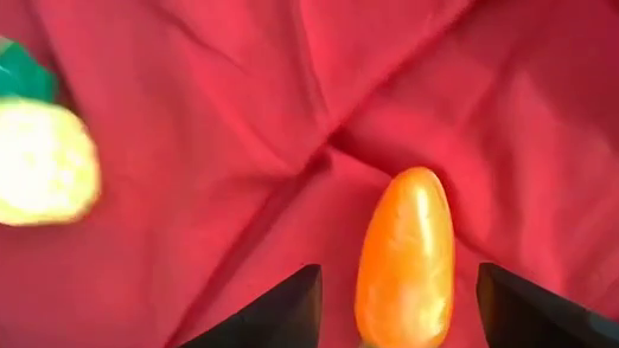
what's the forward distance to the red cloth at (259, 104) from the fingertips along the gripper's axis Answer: approx. 6.0 cm
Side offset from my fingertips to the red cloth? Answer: left: 5.3 cm
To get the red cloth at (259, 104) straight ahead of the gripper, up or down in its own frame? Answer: up
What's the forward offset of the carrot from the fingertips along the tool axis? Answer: approx. 2.4 cm
